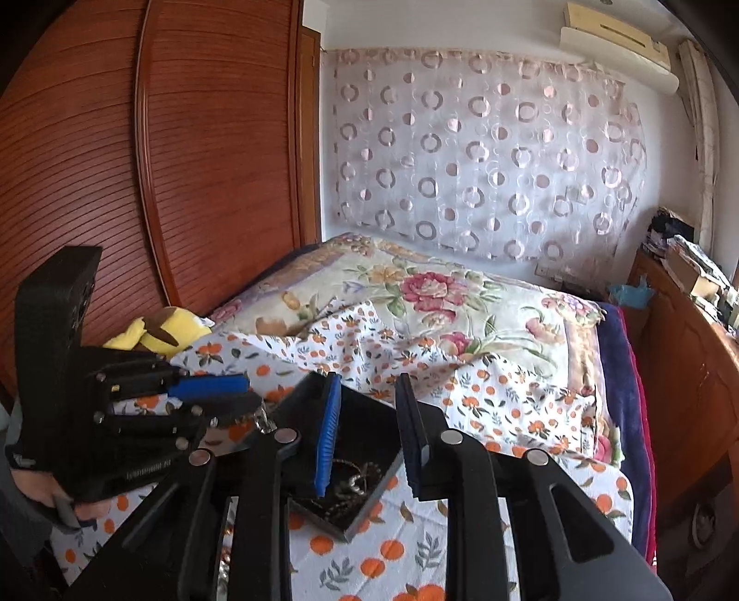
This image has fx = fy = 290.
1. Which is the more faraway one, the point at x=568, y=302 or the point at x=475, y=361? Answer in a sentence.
It's the point at x=568, y=302.
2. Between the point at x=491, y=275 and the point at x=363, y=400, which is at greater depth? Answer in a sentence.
My answer is the point at x=491, y=275.
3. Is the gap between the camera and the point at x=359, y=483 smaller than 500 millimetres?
yes
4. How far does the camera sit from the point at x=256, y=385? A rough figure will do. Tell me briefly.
Looks like 352 millimetres.
